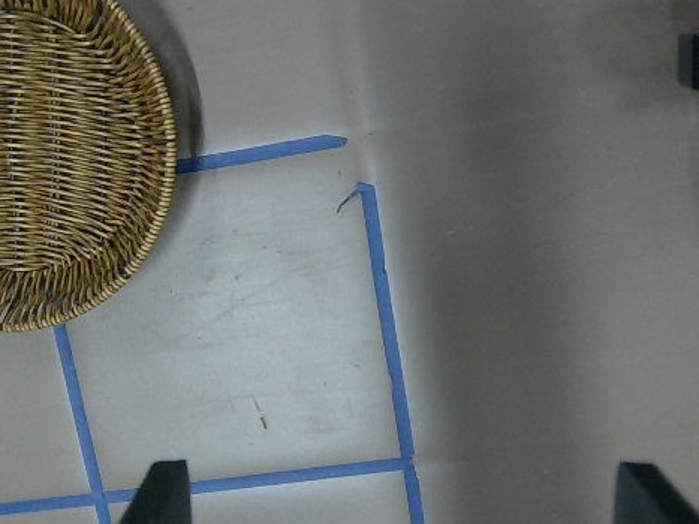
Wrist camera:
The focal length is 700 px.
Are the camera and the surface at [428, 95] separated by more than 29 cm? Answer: Yep
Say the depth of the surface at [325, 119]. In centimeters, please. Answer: About 46.5 cm
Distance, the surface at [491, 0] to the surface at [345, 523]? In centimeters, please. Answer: About 38.5 cm
